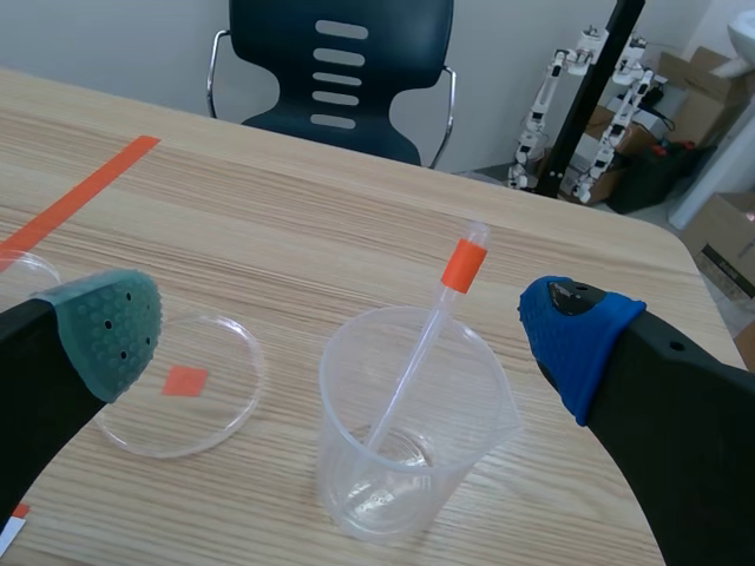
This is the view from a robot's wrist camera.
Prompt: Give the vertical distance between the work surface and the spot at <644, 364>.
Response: 188 mm

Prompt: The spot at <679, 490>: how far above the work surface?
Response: 179 mm

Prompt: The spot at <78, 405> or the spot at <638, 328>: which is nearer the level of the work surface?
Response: The spot at <78, 405>

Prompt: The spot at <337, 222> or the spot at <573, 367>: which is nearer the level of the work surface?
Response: The spot at <337, 222>

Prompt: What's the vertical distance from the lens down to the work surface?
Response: 245 mm

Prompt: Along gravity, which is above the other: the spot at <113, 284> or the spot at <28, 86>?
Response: The spot at <113, 284>

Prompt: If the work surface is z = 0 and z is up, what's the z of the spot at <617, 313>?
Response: 188 mm

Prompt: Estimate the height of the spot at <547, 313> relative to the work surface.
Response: 173 mm

